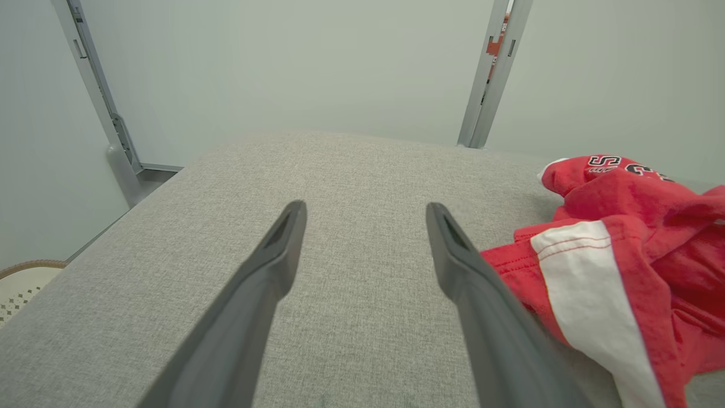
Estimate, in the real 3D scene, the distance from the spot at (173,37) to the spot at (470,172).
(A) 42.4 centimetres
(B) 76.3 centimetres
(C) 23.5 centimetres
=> B
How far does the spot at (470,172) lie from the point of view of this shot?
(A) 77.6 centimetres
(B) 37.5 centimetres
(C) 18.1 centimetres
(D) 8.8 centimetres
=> B
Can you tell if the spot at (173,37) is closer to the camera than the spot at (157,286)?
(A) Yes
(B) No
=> B
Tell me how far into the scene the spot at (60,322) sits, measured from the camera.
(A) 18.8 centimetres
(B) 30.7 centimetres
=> A
